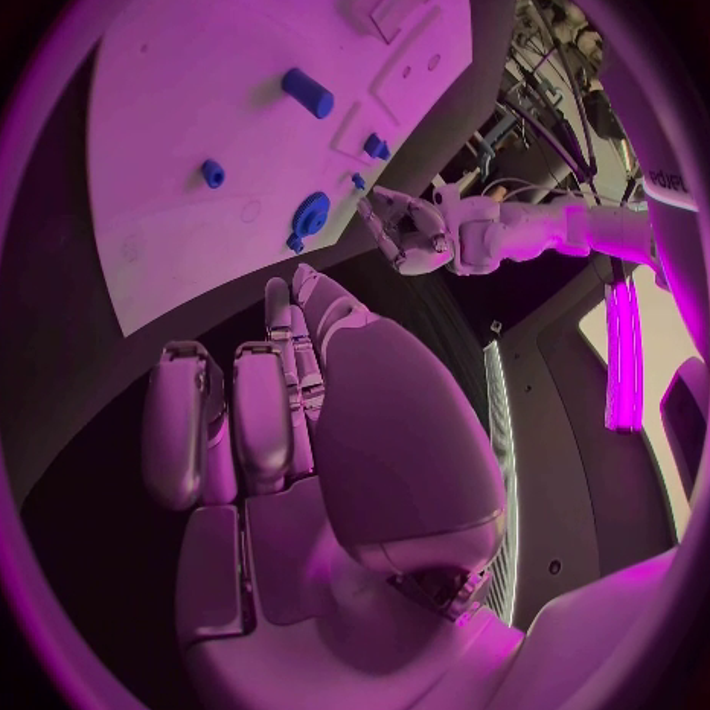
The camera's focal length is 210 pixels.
- Does the spot at (483, 156) sit beyond the 40 centimeters mark from the camera?
= yes
- How far is the spot at (244, 143) from me, looking through this camera (cm)?
= 11
- Tell me the distance from the camera to the spot at (534, 331). Answer in cm.
= 212
- what is distance of the spot at (258, 151) to the camera
Answer in cm.
= 13
- Where along the depth axis is the spot at (229, 165), counting from the camera (cm)?
= 12
- depth of the spot at (230, 235)
Answer in cm.
= 18
- How far is the spot at (511, 342) from me, looking through this camera (cm)?
= 246
